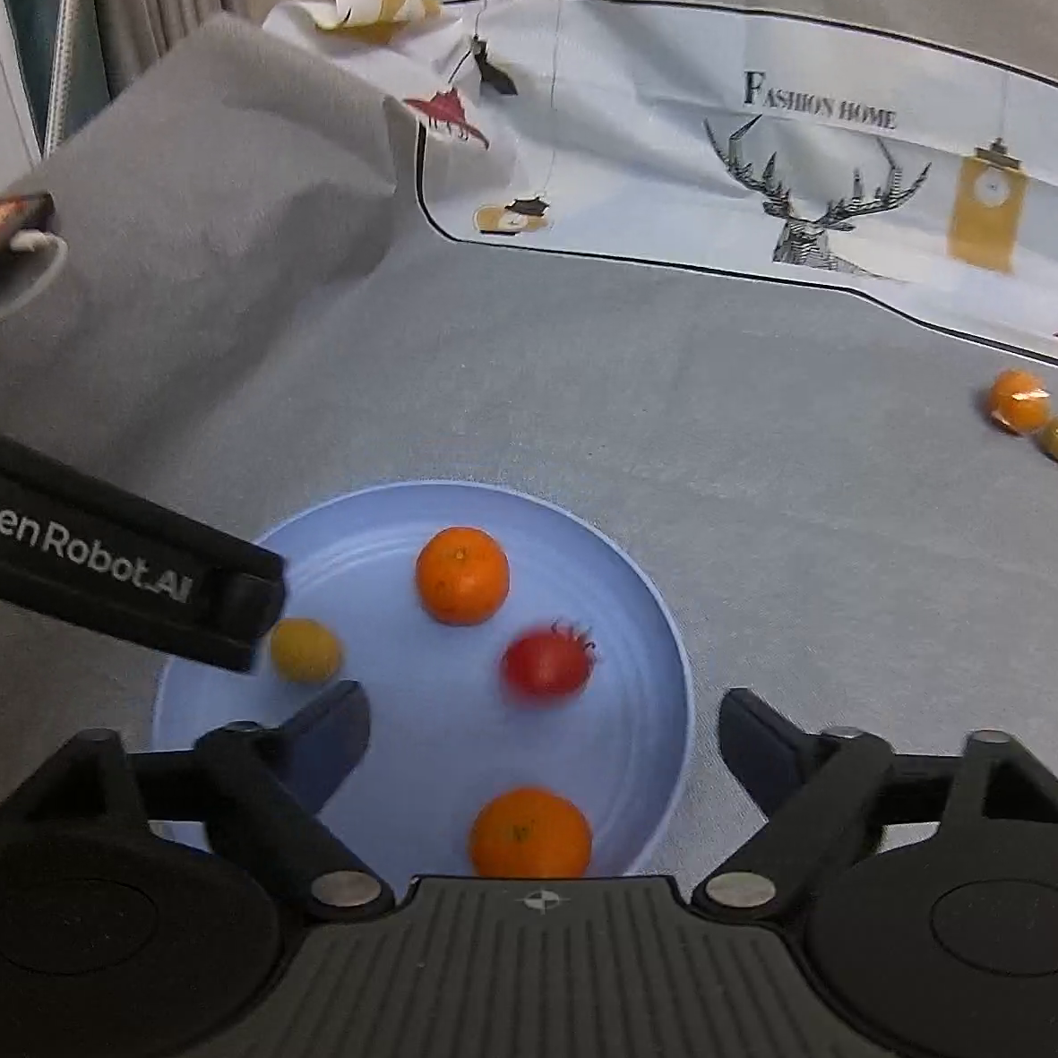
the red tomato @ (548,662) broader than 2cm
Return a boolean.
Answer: True
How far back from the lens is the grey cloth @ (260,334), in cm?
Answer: 35.0
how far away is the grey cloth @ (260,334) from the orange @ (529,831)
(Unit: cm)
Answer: 30.7
